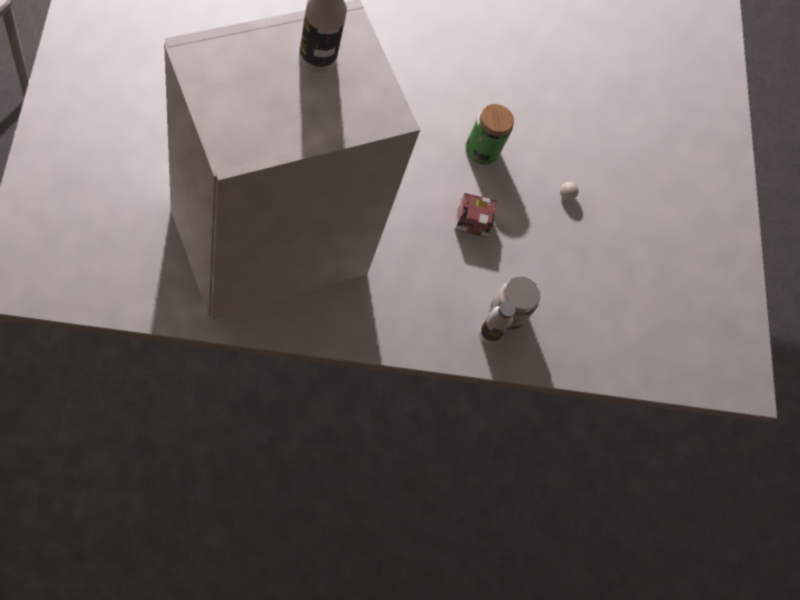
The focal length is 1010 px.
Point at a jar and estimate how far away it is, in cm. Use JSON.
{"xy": [520, 298], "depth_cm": 193.7}
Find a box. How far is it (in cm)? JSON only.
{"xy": [475, 215], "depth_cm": 204.9}
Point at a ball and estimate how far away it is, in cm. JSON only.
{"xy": [569, 191], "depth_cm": 213.7}
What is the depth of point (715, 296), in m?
2.142
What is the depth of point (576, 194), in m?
2.143
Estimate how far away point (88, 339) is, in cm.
275.2
